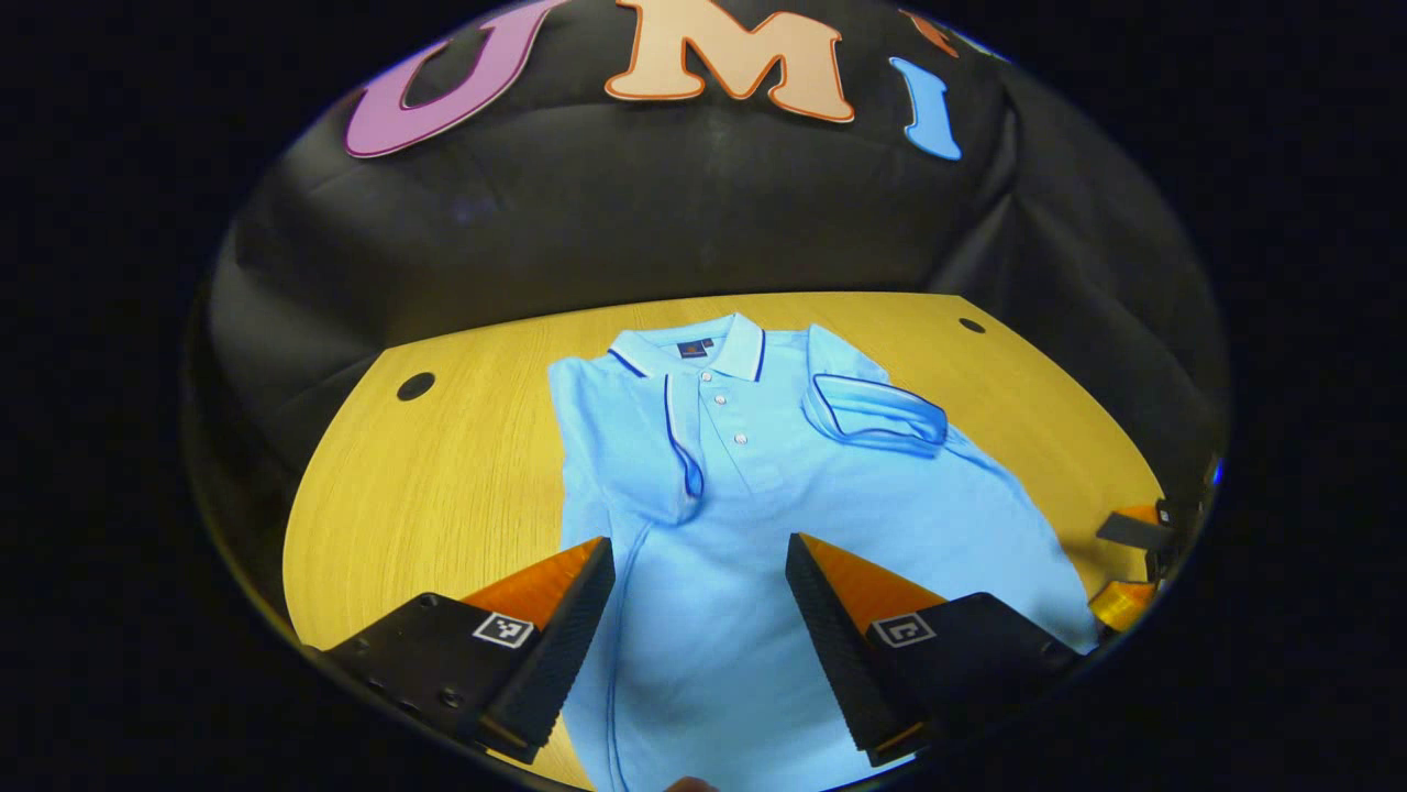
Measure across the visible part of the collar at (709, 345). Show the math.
Real span ≈ 15.5 cm
Edges: (614, 342), (764, 348)
Apparent span = sqrt((764 - 614)^2 + (348 - 342)^2) = 150 px
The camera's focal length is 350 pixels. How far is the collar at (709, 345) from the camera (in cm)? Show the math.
Depth = focal length * real span / apparent span = 350 * 15.5 / 150 = 36.2 cm
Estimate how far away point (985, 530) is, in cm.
17.5
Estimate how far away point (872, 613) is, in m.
0.077
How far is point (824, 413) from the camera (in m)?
0.259
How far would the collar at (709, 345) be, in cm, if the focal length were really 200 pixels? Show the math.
Depth = focal length * real span / apparent span = 200 * 15.5 / 150 = 20.7 cm
